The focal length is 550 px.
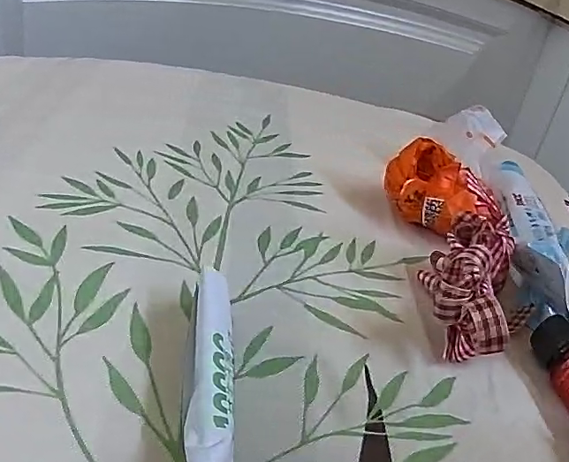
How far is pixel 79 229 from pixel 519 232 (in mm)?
197

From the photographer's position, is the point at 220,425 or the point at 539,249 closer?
the point at 220,425

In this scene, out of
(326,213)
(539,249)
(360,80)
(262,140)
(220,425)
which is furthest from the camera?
(360,80)

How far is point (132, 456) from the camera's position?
131 millimetres

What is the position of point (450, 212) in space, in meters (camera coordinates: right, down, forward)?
(0.079, -0.011, 0.250)

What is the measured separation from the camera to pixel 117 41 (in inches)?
22.33

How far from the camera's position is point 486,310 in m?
0.189

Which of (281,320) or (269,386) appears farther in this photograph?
(281,320)

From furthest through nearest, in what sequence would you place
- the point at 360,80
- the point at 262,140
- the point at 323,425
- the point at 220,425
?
1. the point at 360,80
2. the point at 262,140
3. the point at 323,425
4. the point at 220,425

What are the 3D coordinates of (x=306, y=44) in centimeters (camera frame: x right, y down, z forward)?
(3.2, -23.0, 63.9)

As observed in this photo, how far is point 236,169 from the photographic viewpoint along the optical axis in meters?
0.276

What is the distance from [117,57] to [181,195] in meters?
0.406

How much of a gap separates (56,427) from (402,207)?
0.190 metres

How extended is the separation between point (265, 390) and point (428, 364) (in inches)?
2.56

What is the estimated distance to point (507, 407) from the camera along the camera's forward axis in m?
0.182

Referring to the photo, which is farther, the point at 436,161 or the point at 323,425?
the point at 436,161

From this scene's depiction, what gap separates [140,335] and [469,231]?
0.141 m

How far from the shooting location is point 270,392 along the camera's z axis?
0.161 meters

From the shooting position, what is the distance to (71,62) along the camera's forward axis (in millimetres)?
379

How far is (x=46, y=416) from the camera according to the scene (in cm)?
13.4

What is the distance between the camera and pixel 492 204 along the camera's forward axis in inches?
10.08

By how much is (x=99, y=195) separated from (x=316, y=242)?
98 millimetres

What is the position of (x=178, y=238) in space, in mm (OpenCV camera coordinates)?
(-42, 2, 216)
